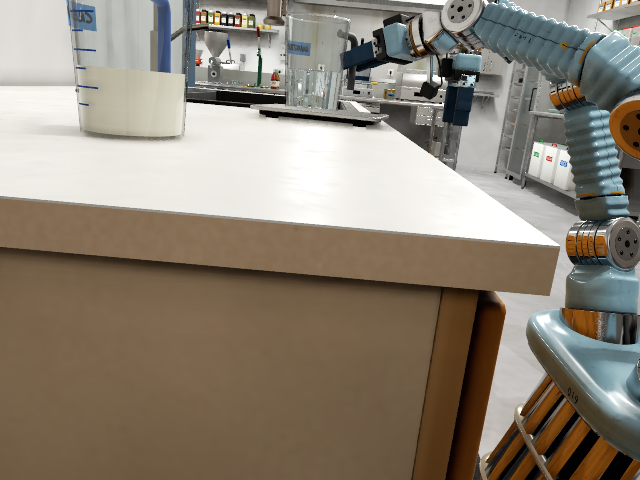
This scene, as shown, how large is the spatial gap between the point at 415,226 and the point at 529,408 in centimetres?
108.8

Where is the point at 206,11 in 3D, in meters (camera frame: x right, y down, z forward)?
(-1.479, -2.978, 6.959)

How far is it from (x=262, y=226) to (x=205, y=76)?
5.65m

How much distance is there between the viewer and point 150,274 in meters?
0.26

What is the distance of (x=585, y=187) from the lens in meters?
1.15

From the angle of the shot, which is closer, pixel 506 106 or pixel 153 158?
pixel 153 158

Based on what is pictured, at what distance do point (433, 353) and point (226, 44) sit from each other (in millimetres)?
5331

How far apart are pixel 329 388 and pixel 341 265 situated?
2.83 inches

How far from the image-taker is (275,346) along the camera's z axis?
10.56 inches

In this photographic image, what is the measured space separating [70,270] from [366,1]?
735.4 cm

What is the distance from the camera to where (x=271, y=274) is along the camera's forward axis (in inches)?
10.14

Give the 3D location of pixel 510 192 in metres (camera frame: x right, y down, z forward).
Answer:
(2.149, -0.536, 6.024)

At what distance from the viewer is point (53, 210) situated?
0.784ft

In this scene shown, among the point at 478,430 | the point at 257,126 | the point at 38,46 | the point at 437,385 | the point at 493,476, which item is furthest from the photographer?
the point at 38,46

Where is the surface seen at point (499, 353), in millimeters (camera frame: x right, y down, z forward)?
(725, 458, 2156)

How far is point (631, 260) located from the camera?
1.12 meters

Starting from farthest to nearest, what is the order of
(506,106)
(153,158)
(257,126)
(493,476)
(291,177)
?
(506,106)
(493,476)
(257,126)
(153,158)
(291,177)

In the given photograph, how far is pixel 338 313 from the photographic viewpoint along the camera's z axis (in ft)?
0.86

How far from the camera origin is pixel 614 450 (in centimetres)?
91.3

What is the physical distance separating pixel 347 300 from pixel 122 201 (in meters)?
0.12

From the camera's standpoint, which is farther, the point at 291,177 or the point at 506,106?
the point at 506,106

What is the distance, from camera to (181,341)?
26.9 centimetres

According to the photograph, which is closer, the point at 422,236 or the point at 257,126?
the point at 422,236
